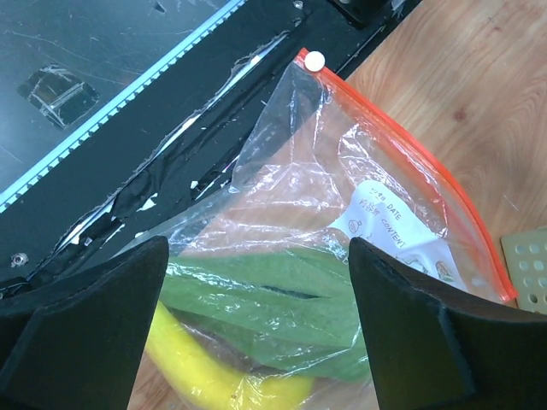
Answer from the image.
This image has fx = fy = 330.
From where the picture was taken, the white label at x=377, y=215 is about 23.2 centimeters away.
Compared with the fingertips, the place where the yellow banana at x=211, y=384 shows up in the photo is lower.
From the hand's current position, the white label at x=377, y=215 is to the right.
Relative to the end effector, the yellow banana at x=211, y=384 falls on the left.
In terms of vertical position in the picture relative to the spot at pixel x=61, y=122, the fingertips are further down.
